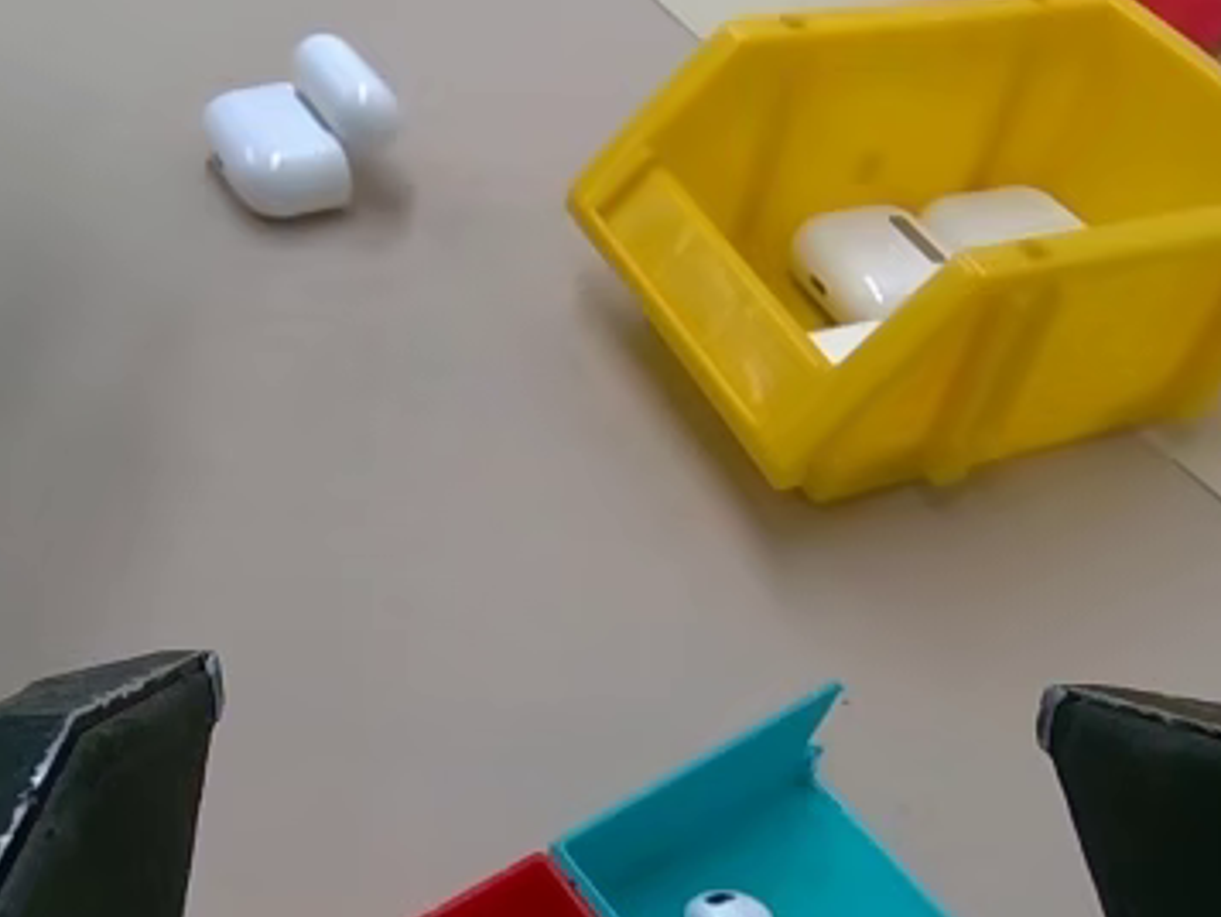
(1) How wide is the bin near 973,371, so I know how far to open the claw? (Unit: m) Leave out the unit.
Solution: 0.156
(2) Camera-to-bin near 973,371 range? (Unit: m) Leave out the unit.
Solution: 0.302
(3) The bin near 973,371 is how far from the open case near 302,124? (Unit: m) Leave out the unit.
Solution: 0.205
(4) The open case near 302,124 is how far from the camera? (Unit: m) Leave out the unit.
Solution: 0.386
